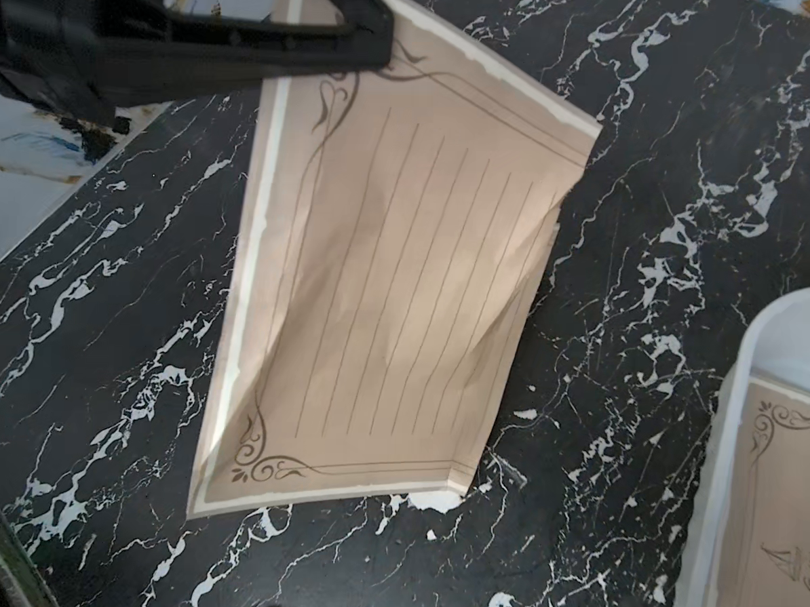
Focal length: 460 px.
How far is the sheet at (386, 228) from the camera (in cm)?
17.3
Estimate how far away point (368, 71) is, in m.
0.140
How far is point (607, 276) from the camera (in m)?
0.329
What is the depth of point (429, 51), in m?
0.147
